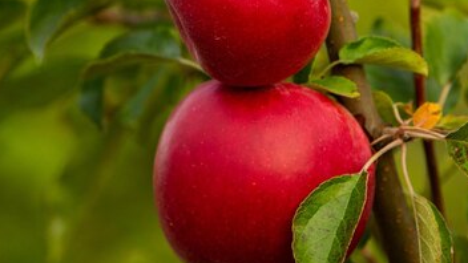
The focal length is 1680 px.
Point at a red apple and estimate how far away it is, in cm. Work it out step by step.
Location: (250, 174)
Endpoints: (173, 249), (327, 97)
Size in pixels = √((327 - 173)² + (249 - 97)²) = 216 px
Actual size ≈ 7.5 cm
Depth = focal length × actual size / size in pixels = 1680 × 7.5 / 216 = 58.3 cm
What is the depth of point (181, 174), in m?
0.591
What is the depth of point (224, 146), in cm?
58.1
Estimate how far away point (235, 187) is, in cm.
57.7
